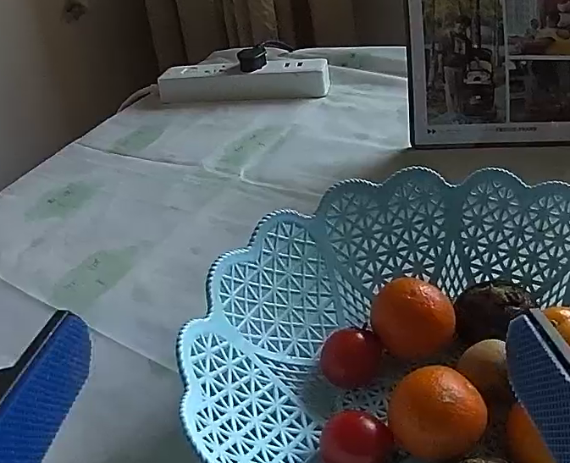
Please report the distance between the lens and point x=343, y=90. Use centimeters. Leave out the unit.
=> 53.0
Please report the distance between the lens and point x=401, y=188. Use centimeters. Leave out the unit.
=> 27.1
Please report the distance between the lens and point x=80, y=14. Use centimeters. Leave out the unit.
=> 76.5
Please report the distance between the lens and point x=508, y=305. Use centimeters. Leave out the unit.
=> 22.1
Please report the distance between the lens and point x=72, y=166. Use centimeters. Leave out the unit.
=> 45.4
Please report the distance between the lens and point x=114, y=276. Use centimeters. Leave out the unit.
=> 31.6
